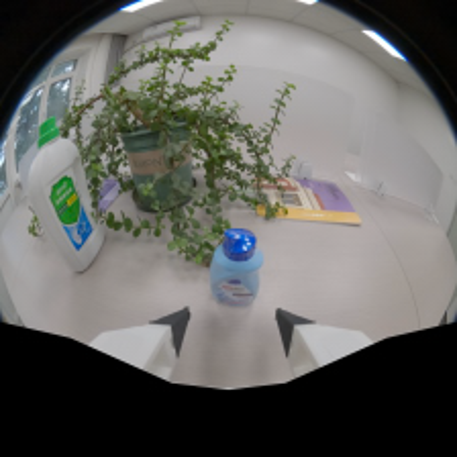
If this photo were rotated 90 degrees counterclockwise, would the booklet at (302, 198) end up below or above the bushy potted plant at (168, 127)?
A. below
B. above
B.
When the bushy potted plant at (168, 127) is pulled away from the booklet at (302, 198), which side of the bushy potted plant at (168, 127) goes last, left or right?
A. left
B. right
B.
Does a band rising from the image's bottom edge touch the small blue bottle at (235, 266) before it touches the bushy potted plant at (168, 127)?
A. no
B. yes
B.
